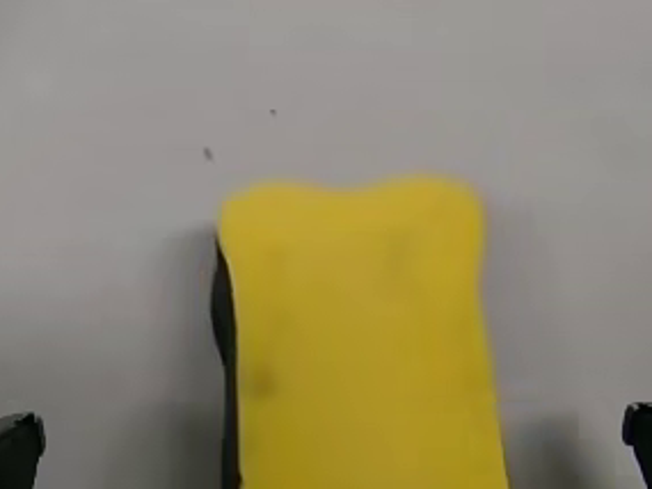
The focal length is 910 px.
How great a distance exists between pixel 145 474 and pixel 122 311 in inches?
0.91

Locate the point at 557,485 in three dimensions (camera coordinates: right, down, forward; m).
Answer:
(0.028, 0.029, 0.110)

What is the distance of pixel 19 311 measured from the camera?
117mm

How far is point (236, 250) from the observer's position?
110mm

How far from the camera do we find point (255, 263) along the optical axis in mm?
109

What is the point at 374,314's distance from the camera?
107 millimetres

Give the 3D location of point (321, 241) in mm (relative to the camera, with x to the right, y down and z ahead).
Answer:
(-1, 0, 112)

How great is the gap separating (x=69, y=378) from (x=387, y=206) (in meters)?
0.046

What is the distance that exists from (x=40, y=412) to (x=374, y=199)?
50mm

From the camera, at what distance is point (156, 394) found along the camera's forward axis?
0.113m

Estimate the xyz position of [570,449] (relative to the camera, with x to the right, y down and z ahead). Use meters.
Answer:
(0.030, 0.025, 0.113)

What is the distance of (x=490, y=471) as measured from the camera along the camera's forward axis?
0.318ft

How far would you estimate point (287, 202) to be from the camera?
11.5cm

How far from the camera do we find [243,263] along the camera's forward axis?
109 millimetres

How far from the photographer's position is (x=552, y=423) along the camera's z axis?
0.376ft
